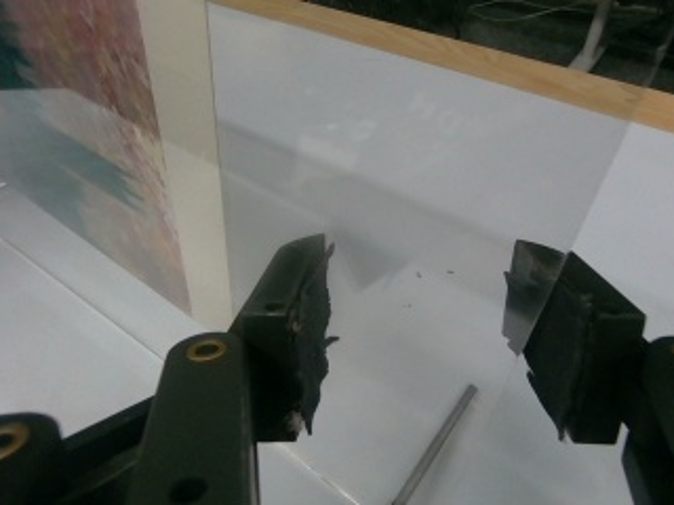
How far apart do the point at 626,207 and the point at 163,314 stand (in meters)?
0.272

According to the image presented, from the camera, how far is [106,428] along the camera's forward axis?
0.222 ft

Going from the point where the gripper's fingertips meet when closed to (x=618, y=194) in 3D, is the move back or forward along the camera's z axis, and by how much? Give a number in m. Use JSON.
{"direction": "forward", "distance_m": 0.158}

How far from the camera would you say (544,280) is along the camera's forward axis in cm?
7.9

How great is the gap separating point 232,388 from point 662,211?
289 mm

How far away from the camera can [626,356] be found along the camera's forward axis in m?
0.071

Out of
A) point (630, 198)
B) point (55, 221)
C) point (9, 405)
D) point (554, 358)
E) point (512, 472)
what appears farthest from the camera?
point (55, 221)

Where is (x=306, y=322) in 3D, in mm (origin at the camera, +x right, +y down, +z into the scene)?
(-5, 13, 83)

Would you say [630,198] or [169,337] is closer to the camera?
[169,337]

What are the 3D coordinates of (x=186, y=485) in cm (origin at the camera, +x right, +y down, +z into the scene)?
(-1.6, 2.5, 5.1)

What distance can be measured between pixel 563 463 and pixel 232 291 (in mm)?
147

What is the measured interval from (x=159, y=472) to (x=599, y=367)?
66 millimetres

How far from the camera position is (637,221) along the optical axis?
255 millimetres

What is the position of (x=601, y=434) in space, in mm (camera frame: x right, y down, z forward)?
(46, 32, 76)

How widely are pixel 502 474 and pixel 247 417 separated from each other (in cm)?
15.7

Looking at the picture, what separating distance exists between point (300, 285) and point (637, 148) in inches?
12.18

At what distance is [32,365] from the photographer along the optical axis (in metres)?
0.234

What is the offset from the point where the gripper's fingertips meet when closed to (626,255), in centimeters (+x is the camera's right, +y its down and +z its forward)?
(14.2, -0.5, 12.9)

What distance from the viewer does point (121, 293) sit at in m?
0.256

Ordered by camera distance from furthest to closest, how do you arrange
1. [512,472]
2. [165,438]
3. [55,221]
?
[55,221], [512,472], [165,438]

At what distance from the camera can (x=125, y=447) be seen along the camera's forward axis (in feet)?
0.226

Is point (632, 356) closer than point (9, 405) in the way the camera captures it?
Yes

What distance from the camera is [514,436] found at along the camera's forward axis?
0.186m

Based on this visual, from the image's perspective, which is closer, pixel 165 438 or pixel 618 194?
pixel 165 438

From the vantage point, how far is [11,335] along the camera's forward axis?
24.6 cm

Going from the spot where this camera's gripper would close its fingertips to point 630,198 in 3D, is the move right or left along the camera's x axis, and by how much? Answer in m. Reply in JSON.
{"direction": "right", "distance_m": 0.163}

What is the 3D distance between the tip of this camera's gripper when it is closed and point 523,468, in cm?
12.0
